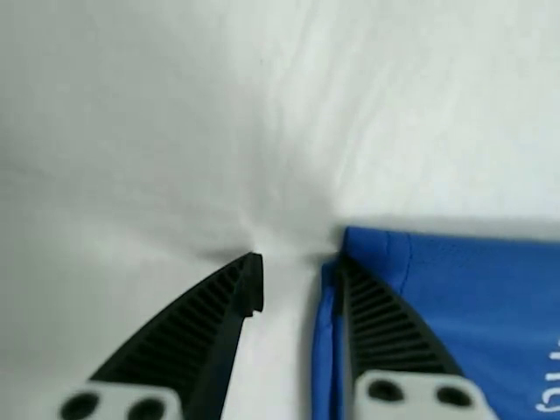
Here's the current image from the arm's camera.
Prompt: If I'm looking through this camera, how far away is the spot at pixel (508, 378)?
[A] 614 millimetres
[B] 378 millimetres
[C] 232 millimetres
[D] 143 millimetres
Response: [D]

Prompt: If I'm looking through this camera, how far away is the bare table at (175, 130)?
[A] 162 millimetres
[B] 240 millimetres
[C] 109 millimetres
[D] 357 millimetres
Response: [C]

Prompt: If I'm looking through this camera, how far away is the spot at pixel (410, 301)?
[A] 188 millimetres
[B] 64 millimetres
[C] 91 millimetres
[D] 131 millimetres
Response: [D]

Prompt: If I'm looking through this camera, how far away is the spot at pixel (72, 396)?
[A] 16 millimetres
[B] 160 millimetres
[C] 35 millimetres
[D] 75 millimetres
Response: [D]

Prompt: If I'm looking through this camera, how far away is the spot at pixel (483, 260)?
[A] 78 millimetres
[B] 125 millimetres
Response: [B]

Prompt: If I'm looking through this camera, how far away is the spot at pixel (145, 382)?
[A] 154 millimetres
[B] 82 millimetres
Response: [B]

